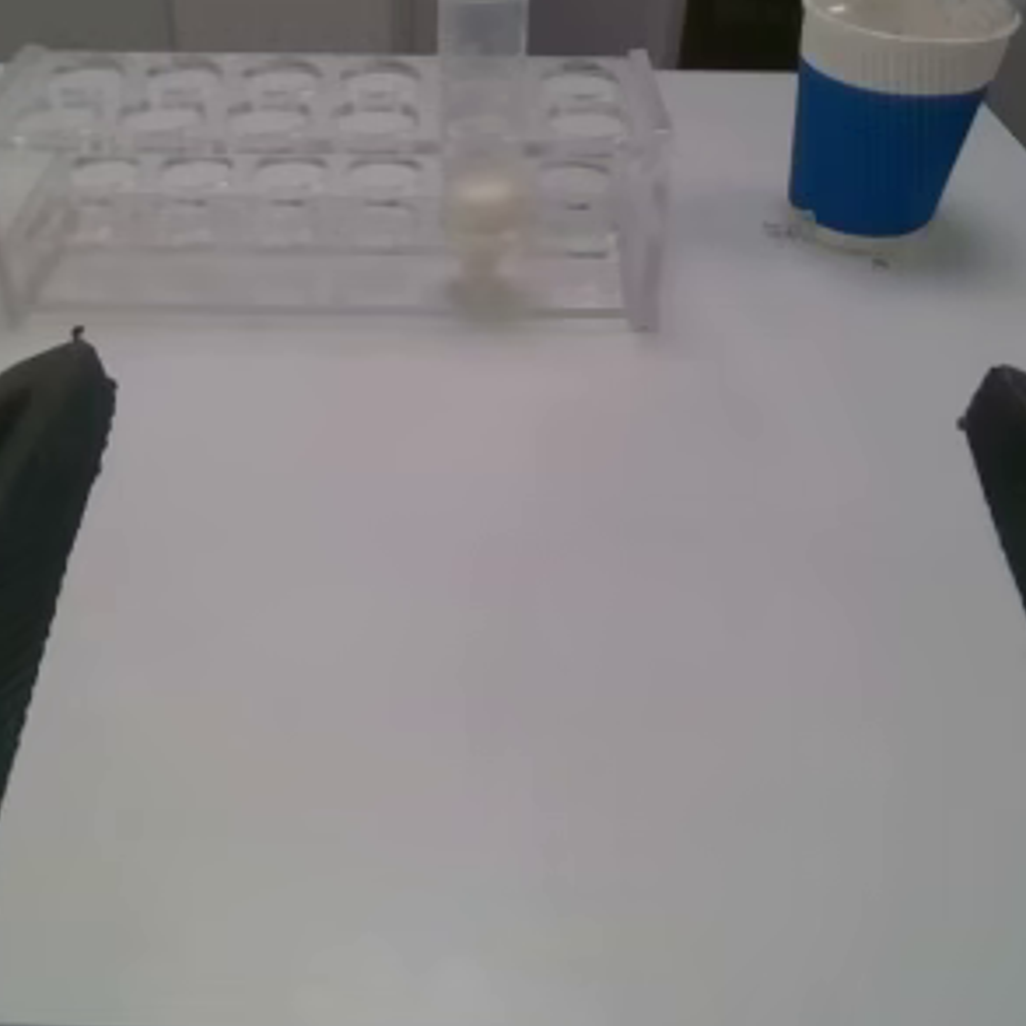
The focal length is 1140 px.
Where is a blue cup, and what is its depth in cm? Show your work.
Pixel: (898, 50)
Endpoints: (799, 103), (970, 116)
Size in pixels = sqrt((970 - 799)**2 + (116 - 103)**2) = 171 px
Real size ~ 6.2 cm
Depth = focal length * real size / size in pixels = 1140 * 6.2 / 171 = 41.3 cm
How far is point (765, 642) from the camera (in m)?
0.302
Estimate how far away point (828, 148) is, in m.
0.440
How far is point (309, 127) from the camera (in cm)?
40.1
